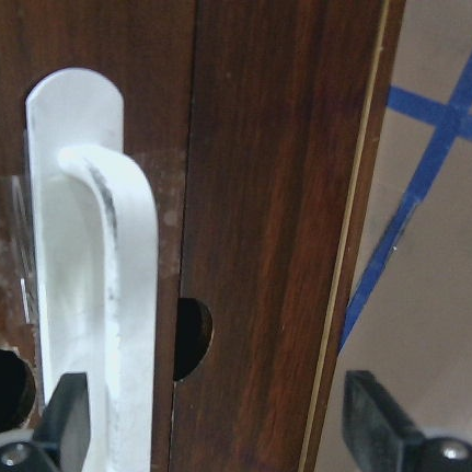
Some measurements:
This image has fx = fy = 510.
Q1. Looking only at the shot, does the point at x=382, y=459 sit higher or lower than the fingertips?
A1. In the shot, the point at x=382, y=459 appears lower than the fingertips.

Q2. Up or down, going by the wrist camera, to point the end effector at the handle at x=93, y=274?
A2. It has to go up to point at the handle at x=93, y=274.

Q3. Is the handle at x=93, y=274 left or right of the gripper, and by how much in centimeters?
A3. Roughly 3.8 cm left.

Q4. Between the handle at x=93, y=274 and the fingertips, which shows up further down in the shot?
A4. In the shot, the fingertips appear further down.

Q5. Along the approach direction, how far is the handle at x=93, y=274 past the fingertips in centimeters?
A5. 0.8 cm ahead.

